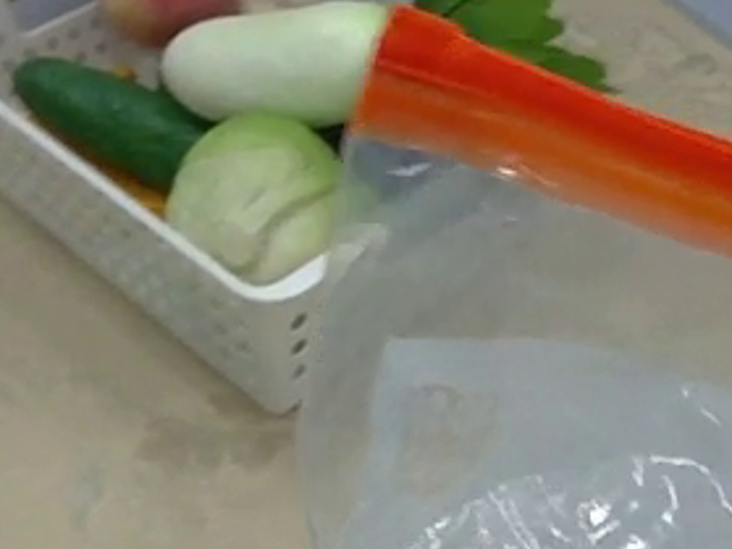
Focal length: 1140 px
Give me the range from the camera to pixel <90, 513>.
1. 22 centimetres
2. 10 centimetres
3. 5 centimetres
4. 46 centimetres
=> 4. 46 centimetres
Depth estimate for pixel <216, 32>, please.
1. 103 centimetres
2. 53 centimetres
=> 2. 53 centimetres
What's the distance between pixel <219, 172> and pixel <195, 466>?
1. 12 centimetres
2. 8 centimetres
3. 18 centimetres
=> 1. 12 centimetres
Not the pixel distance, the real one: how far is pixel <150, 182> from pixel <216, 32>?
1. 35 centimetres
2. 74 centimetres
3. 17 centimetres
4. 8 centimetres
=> 4. 8 centimetres
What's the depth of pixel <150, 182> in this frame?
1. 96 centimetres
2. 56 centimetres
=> 2. 56 centimetres
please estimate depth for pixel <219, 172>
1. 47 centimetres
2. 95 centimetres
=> 1. 47 centimetres
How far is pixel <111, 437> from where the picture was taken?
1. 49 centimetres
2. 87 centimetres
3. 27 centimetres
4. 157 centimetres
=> 1. 49 centimetres
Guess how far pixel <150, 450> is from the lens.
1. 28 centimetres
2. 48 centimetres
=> 2. 48 centimetres
